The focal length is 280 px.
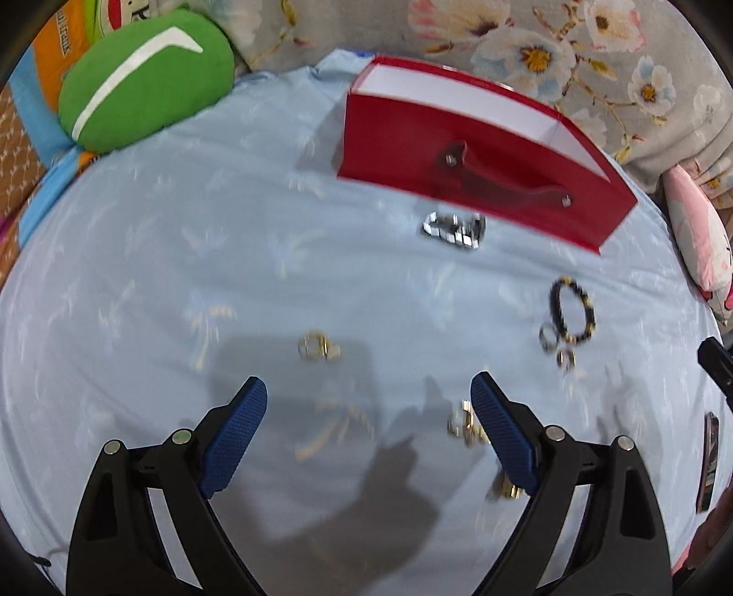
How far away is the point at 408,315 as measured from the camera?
0.179m

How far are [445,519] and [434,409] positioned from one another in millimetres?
65

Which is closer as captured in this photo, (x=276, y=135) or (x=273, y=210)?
(x=273, y=210)

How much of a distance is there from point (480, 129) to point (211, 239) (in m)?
0.233

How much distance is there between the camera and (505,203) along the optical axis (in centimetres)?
20.8

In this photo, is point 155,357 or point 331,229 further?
point 331,229

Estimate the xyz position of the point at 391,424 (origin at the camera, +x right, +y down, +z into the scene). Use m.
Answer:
(0.013, 0.068, 0.141)

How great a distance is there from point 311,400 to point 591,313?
0.243 meters

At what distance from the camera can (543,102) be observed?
415mm

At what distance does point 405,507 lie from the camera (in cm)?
11.5

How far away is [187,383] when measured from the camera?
0.135 metres

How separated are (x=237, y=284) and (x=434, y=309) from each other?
13.4cm

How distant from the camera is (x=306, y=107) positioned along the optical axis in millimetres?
335

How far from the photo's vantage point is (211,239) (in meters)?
0.196

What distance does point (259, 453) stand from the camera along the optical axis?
123 millimetres

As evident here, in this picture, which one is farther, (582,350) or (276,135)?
(276,135)

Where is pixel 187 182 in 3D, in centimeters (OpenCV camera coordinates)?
(-18.8, -12.1, 23.5)
